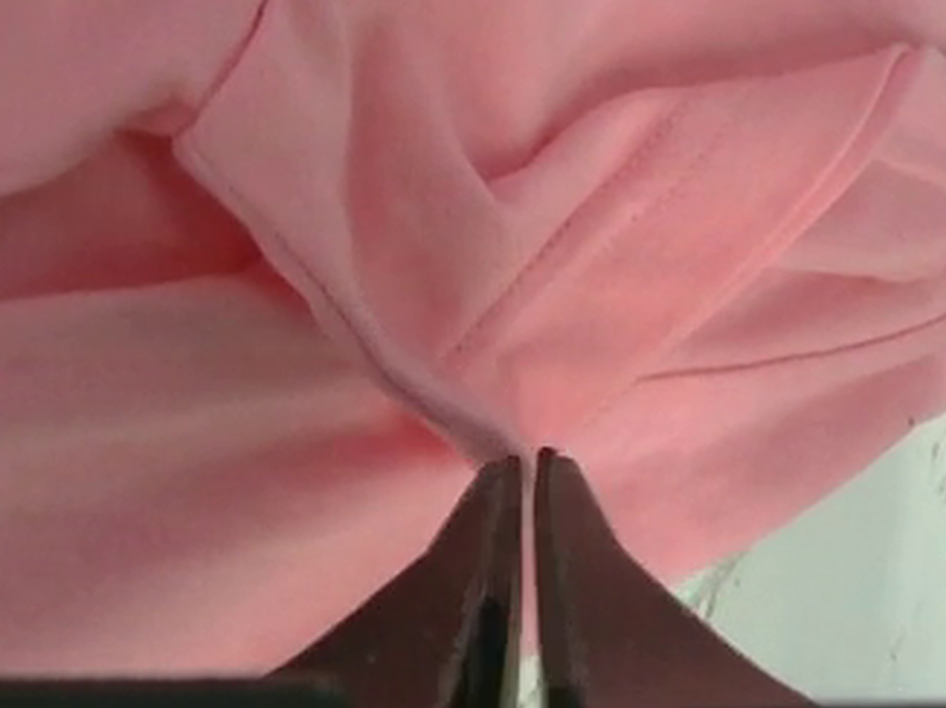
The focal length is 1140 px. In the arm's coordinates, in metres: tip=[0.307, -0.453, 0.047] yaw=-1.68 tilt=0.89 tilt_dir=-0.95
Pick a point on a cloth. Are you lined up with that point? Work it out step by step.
Cloth: at (192, 97)
Going straight down, the gripper lands at: (419, 437)
Error right in the image ≈ -0.031 m
Error up in the image ≈ 0.052 m
Image right, in the arm's axes = (cos(yaw), sin(yaw)) = (cos(-1.68), sin(-1.68)) = (-0.109, -0.994)
Image up, in the arm's axes = (-sin(yaw), cos(yaw)) = (0.994, -0.109)
Move = error right × image right + error up × image up = -0.031 × (-0.109, -0.994) + 0.052 × (0.994, -0.109) = (0.055, 0.025) m
Goal = tip + move = (0.307, -0.453) + (0.055, 0.025) = (0.362, -0.428) m
Length of the move = √(0.055² + 0.025²) = 0.060 m
Lined up (within 0.02 m)? 0.060 ≥ 0.02, so no
